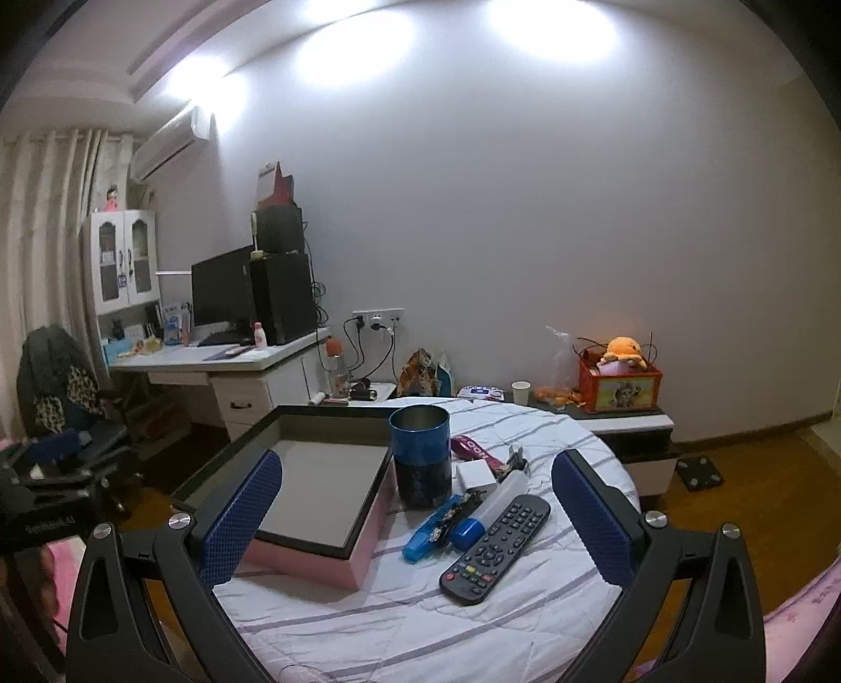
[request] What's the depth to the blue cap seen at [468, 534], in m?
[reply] Seen from the camera, the blue cap seen at [468, 534] lies at a depth of 0.276m.
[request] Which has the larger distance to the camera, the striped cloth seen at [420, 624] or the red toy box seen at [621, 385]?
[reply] Ranking the striped cloth seen at [420, 624] and the red toy box seen at [621, 385] by depth, the farther comes out as the red toy box.
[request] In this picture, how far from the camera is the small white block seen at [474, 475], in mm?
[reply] Relative to the camera, the small white block seen at [474, 475] sits at a depth of 368mm.
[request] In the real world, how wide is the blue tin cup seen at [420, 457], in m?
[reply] The real-world width of the blue tin cup seen at [420, 457] is close to 0.061m.
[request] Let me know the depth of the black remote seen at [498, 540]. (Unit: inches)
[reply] Relative to the camera, the black remote seen at [498, 540] sits at a depth of 10.5in.
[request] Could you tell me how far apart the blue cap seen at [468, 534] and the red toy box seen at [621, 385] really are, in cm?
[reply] The distance from the blue cap seen at [468, 534] to the red toy box seen at [621, 385] is 105.9cm.
